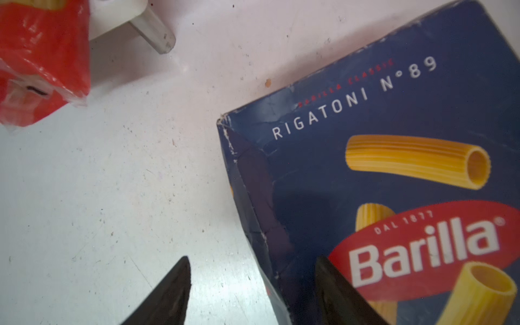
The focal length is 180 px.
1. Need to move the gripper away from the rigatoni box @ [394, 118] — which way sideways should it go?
left
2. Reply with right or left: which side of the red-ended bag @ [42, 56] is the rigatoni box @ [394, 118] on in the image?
right
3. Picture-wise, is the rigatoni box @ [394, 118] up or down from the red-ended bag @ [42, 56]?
down
